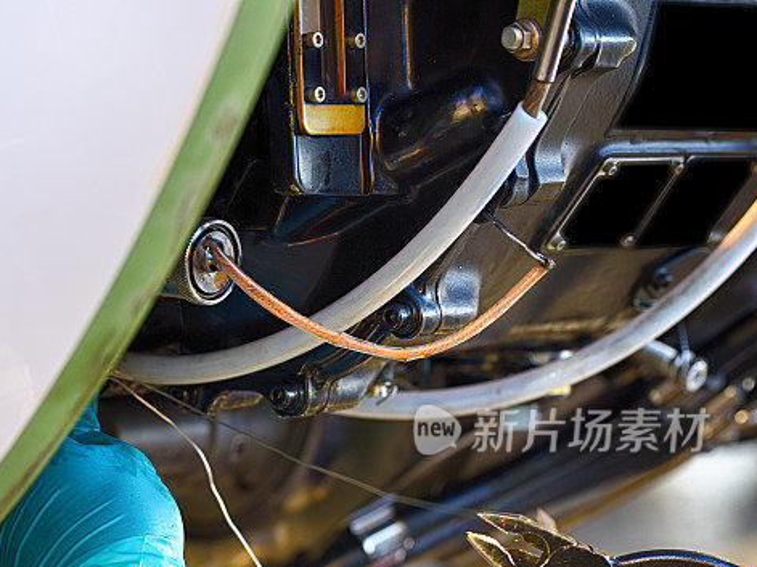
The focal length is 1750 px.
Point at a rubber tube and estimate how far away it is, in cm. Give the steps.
Location: (368, 288)
Opposite edges: (147, 381), (545, 121)
Size in the image = √((545 - 147)² + (381 - 121)²) = 475 px
Actual size ≈ 26.5 cm
Depth = focal length × actual size / size in the image = 1750 × 26.5 / 475 = 97.6 cm
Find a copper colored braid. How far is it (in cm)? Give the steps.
Location: (365, 344)
Opposite edges: (217, 264), (494, 322)
Size in the image = √((494 - 217)² + (322 - 264)²) = 283 px
Actual size ≈ 15.1 cm
Depth = focal length × actual size / size in the image = 1750 × 15.1 / 283 = 93.4 cm
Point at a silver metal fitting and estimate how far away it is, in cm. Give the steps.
Location: (204, 265)
Opposite edges: (188, 301), (225, 222)
Size in the image = √((225 - 188)² + (301 - 222)²) = 87 px
Actual size ≈ 4.7 cm
Depth = focal length × actual size / size in the image = 1750 × 4.7 / 87 = 94.5 cm
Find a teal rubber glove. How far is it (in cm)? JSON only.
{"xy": [77, 542], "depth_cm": 97.7}
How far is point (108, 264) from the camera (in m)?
0.809
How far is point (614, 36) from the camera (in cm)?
97.0
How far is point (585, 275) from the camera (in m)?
1.187
